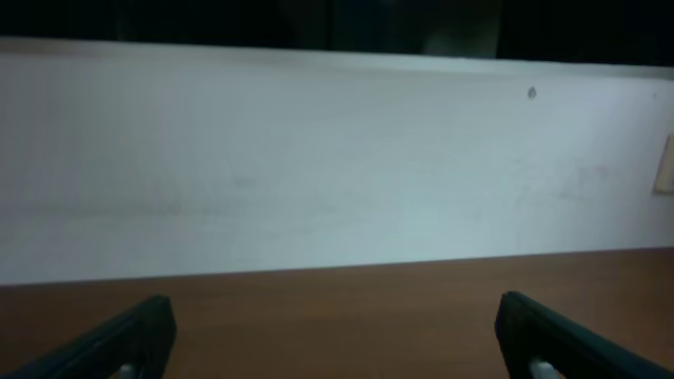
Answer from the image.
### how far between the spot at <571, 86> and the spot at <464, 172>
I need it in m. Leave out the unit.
0.264

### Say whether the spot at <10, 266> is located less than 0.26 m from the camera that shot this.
No.

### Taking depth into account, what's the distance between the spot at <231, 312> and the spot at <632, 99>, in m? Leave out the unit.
0.860

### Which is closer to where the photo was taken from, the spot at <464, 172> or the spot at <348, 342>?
spot at <348, 342>

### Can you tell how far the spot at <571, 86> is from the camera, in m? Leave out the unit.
0.656

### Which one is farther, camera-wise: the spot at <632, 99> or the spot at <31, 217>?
spot at <632, 99>

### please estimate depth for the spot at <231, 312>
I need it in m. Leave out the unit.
0.518

